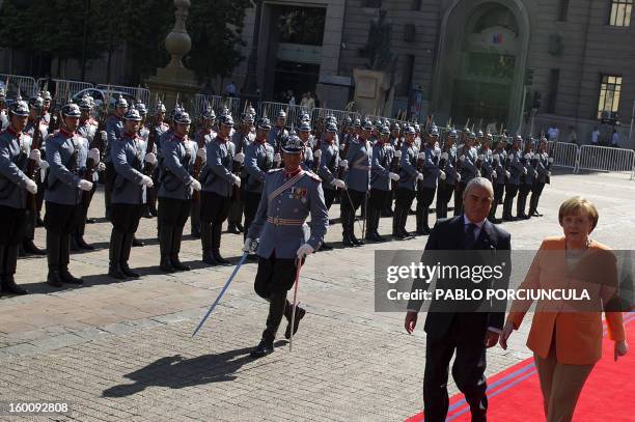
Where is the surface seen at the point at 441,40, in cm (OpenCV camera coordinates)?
(619, -850, 5353)

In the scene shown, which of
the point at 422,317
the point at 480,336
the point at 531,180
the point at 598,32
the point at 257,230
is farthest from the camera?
the point at 598,32

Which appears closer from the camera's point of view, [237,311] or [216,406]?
[216,406]

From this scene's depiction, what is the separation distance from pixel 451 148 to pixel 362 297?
345 inches

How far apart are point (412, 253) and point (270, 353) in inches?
292

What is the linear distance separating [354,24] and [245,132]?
39338 mm

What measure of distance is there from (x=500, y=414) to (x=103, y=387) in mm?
3249

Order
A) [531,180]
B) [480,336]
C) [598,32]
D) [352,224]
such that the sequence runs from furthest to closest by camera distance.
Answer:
[598,32], [531,180], [352,224], [480,336]

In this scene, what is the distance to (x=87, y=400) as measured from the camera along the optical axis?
26.6 ft

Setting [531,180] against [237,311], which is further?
[531,180]

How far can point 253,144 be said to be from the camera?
16.1m

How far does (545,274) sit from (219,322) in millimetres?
4771

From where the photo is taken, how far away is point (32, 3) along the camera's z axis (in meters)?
50.4

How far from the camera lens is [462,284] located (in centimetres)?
743

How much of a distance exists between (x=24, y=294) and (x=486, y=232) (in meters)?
6.00

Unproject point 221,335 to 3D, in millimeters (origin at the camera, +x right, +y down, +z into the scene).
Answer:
(-960, 1246, 10719)

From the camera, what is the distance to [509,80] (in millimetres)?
52875

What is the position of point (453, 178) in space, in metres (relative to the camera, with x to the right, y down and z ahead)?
(2.74, -0.64, 21.48)

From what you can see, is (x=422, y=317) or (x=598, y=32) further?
(x=598, y=32)

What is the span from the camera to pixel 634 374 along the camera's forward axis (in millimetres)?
10531

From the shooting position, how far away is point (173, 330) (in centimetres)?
1072

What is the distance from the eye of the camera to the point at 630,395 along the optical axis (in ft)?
32.0

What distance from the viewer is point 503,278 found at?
7582 millimetres
